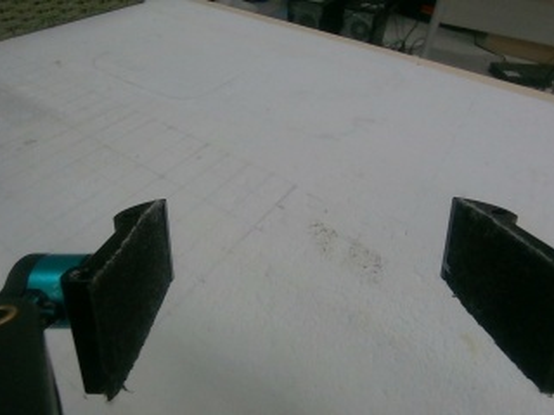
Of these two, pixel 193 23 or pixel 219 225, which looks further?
pixel 193 23

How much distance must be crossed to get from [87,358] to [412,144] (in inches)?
11.38

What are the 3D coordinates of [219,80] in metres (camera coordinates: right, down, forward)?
(-0.057, -0.124, 0.364)

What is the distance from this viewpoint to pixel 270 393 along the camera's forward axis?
0.518 ft

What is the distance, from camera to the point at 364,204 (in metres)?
0.247

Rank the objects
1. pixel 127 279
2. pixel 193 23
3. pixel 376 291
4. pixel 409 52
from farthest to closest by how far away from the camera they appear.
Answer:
pixel 409 52 > pixel 193 23 > pixel 376 291 > pixel 127 279

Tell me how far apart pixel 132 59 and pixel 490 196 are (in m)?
0.356

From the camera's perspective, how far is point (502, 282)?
3.13 inches

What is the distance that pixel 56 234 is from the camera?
21.2 centimetres

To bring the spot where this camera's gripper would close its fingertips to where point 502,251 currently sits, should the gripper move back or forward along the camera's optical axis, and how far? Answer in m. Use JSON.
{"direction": "back", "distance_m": 0.033}

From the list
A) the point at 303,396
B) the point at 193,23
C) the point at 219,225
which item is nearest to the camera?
the point at 303,396

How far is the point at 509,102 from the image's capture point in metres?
0.366

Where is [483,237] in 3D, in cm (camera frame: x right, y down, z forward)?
(4.8, 0.7, 8.7)

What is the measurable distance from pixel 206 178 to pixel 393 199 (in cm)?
12.6

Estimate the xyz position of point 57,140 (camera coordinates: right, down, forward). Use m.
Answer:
(-0.164, -0.050, 0.277)

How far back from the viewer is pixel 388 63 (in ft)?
1.371

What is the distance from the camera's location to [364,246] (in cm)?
22.1

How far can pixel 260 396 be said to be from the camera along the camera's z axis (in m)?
0.157

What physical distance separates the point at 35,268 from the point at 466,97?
396mm

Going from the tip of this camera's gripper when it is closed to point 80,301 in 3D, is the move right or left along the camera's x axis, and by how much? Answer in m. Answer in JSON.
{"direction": "left", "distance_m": 0.037}

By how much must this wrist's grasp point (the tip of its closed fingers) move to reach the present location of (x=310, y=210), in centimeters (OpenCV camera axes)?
(1.5, -0.5, 12.7)

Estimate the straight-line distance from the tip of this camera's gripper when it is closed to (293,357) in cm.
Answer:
8.4

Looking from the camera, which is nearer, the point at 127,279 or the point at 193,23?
the point at 127,279

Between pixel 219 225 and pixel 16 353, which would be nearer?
pixel 16 353

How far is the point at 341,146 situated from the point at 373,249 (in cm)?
10.5

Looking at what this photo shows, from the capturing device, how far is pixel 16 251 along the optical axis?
20.1 centimetres

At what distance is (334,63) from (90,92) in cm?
24.9
